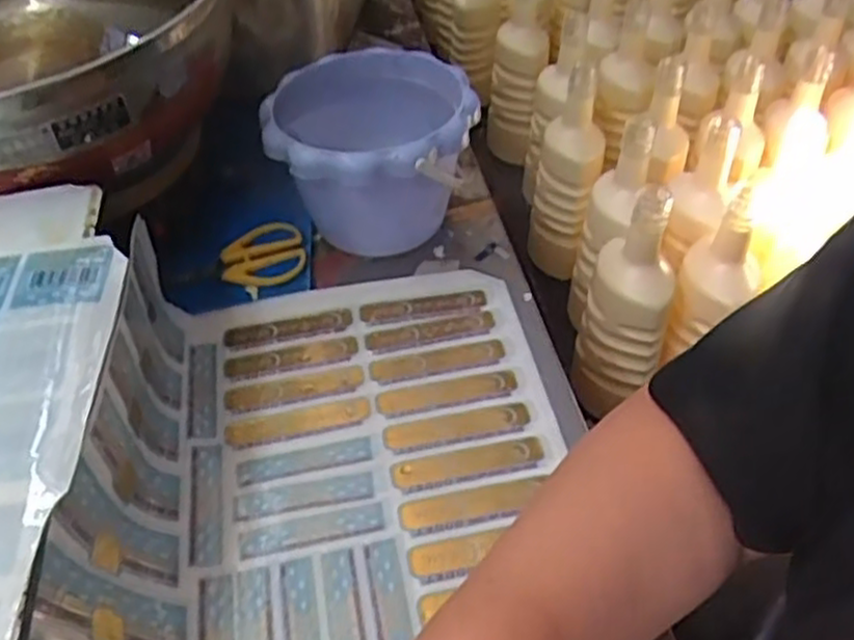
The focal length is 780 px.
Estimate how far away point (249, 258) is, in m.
0.60
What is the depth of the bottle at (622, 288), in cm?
74.1
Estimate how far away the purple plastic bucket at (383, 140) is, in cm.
61.5
